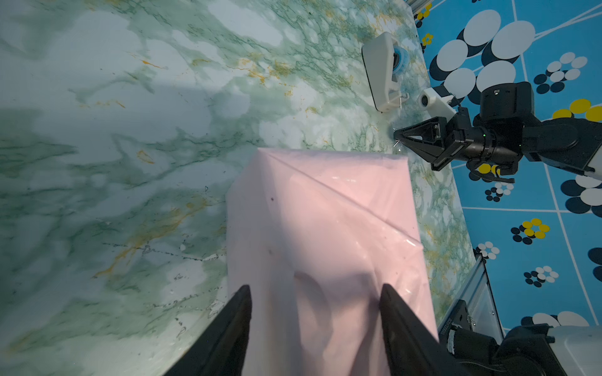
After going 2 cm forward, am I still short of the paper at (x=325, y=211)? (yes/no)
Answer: no
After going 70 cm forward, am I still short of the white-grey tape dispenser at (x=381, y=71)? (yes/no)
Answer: no
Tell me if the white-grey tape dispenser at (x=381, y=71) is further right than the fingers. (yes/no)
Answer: yes
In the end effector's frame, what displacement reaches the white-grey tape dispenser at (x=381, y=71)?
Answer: 11.9 cm to the right, 7.3 cm up and 33.4 cm forward
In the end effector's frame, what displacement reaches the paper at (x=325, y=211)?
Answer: 0.5 cm to the right, 3.8 cm up and 0.7 cm forward
